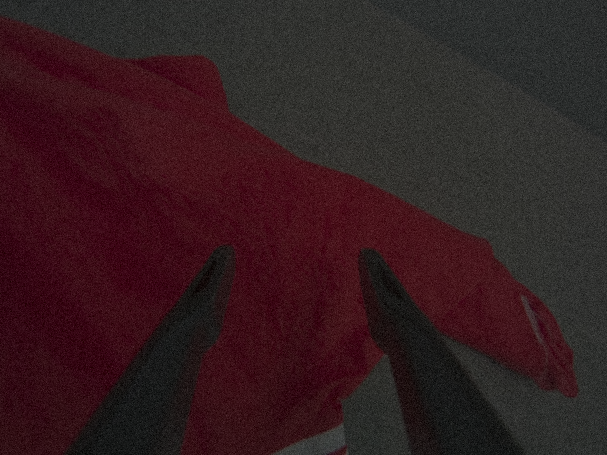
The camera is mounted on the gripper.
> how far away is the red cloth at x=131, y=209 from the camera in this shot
Close to 130mm.
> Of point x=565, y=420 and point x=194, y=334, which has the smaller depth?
Point x=194, y=334 is the nearer one.
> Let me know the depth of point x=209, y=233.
Somewhere near 137mm.
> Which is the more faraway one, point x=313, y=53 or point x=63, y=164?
I'd go with point x=313, y=53.
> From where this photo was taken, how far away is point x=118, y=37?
Somewhere near 183mm.
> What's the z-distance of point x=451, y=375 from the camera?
Maybe 65mm.
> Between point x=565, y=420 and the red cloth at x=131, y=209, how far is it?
Roughly 261mm.
